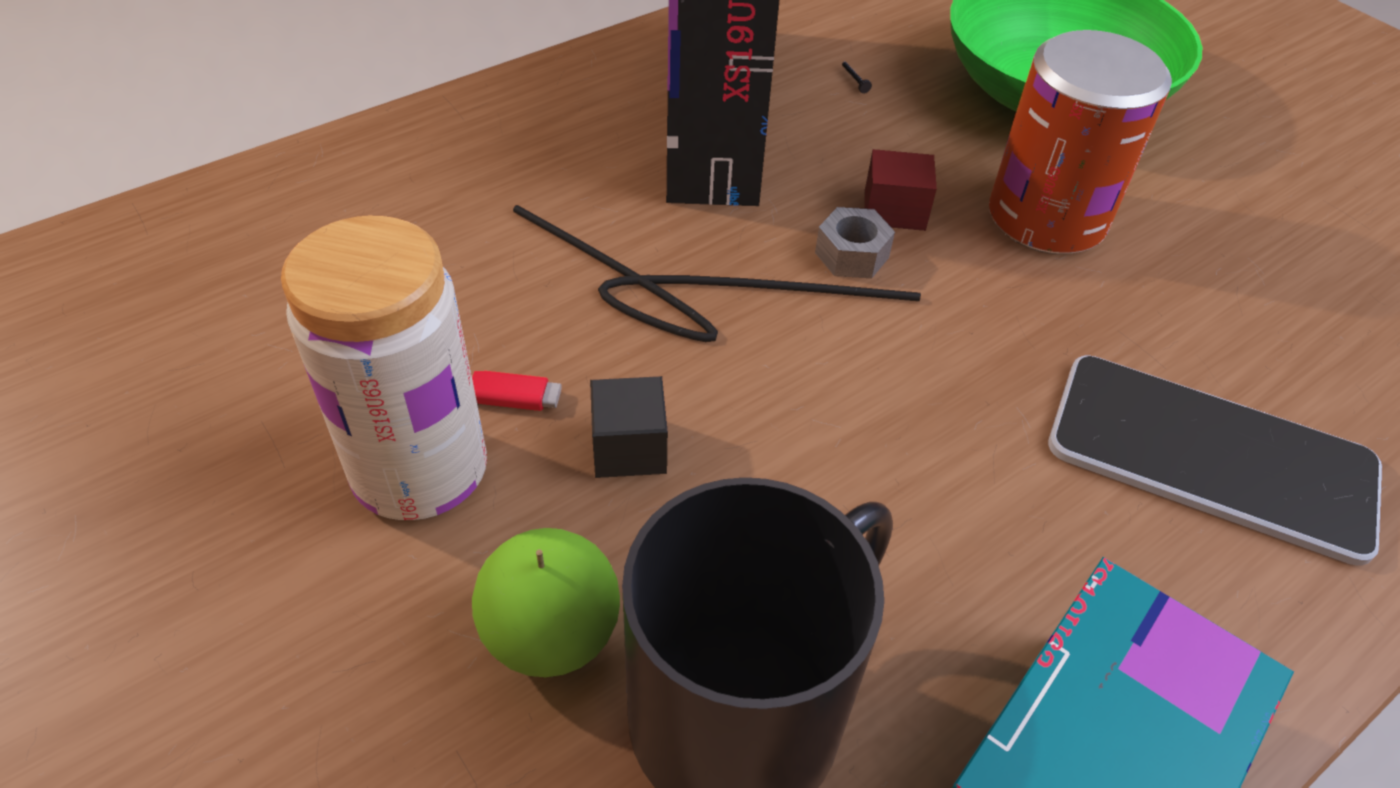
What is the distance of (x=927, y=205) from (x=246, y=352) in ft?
1.300

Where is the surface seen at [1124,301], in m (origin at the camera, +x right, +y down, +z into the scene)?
(0.247, -0.054, 0.603)

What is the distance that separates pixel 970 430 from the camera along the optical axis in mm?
535

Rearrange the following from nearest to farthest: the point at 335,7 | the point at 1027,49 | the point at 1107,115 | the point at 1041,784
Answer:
the point at 1041,784 < the point at 1107,115 < the point at 1027,49 < the point at 335,7

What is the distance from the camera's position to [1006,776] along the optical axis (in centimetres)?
34.8

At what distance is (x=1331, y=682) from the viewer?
45.0 centimetres

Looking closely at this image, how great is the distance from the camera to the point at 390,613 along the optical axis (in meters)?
0.456

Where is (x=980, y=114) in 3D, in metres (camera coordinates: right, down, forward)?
(0.195, -0.195, 0.722)

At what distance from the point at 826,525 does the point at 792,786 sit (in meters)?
0.098

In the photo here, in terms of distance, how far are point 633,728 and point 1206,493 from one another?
302 millimetres

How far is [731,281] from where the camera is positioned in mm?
595

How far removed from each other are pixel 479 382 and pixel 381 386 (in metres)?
0.122

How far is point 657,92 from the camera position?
0.726 m

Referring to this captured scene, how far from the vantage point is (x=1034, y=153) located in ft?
1.923

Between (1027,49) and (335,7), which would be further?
(335,7)

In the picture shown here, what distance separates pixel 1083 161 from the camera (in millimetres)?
572

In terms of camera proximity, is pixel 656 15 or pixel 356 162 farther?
pixel 656 15

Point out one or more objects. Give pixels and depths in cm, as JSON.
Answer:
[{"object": "mug", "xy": [749, 631], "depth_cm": 45.1}, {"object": "bolt", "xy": [862, 83], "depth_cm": 72.7}]
